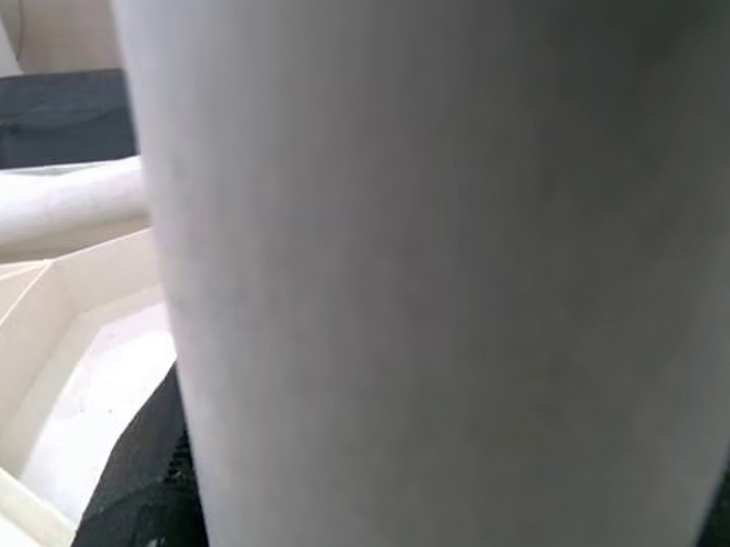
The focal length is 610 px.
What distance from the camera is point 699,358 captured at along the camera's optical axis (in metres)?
0.058

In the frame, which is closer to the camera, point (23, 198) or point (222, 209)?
point (222, 209)

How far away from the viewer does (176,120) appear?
0.185 feet

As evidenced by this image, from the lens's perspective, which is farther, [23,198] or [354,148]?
[23,198]

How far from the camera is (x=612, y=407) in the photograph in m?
0.057

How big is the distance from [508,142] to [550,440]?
28 millimetres

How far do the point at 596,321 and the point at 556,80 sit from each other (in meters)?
0.021

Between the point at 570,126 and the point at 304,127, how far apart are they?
0.070ft

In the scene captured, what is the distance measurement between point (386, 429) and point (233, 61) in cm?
3.6

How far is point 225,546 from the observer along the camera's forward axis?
6.5 cm

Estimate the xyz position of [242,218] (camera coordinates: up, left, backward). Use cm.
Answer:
(0.5, 1.1, -5.6)

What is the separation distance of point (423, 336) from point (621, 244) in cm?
1.8

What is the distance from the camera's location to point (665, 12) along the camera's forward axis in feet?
0.154

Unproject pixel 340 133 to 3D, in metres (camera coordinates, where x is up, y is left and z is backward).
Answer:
(0.012, 0.002, -0.050)

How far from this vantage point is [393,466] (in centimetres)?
5.9

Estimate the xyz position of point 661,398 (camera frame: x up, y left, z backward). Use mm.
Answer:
(-11, -27, -58)

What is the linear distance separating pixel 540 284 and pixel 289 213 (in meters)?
0.022

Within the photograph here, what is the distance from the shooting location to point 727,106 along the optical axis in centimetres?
5.0

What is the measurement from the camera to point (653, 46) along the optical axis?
0.155 ft

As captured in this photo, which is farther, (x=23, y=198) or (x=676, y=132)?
(x=23, y=198)

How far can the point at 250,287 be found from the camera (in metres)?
0.057
